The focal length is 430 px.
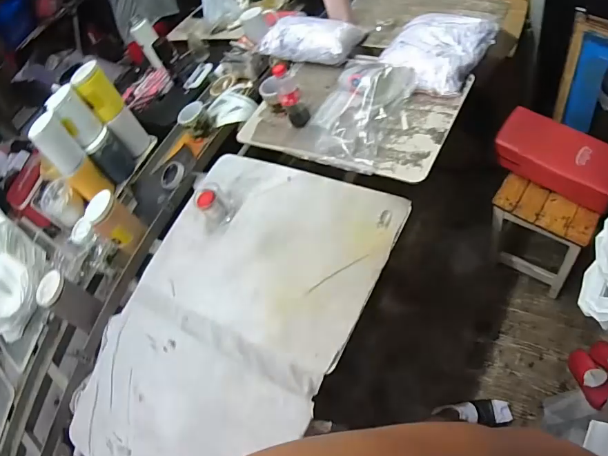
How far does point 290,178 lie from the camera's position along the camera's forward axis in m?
1.023

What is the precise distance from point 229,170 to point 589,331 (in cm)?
135.4

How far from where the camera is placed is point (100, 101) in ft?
3.603

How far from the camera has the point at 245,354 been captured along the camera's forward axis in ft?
2.671

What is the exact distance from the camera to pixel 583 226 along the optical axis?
1018 mm

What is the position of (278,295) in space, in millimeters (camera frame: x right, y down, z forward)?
(-53, 136, 864)

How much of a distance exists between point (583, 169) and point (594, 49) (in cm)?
69.5

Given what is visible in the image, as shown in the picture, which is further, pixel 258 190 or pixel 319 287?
pixel 258 190

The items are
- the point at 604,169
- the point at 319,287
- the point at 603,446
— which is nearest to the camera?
the point at 603,446

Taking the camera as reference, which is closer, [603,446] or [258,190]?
[603,446]

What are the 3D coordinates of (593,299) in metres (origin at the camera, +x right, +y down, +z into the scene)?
(0.495, 0.122, 0.607)

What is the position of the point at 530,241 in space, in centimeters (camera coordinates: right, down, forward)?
(88.4, 4.6, 151.5)

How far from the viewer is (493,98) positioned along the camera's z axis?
1.504 m

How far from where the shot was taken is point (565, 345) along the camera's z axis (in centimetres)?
127.7

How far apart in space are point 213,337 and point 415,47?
2.850 ft

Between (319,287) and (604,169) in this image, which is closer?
(319,287)

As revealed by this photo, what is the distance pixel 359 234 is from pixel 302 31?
0.665 m

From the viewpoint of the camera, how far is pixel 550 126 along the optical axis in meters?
1.116

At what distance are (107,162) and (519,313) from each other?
1475mm

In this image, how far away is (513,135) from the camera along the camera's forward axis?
1148mm

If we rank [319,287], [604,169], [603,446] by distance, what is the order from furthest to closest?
[604,169] > [319,287] > [603,446]

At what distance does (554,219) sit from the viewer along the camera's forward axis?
1.077 metres

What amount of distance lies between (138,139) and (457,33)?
98.2cm
